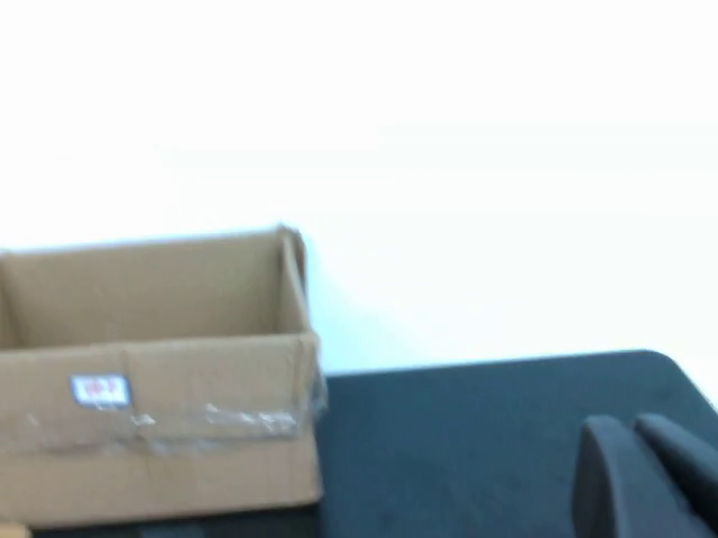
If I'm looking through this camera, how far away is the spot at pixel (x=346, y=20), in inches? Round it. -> Maybe 23 in.
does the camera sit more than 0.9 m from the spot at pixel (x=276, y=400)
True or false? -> false
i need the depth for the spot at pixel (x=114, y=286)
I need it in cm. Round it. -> The depth is 64 cm.
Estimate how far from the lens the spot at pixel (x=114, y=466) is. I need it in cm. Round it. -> 52 cm from the camera.
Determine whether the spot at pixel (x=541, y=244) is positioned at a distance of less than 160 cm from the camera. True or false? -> true
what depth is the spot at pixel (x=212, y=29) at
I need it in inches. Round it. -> 23 in from the camera.
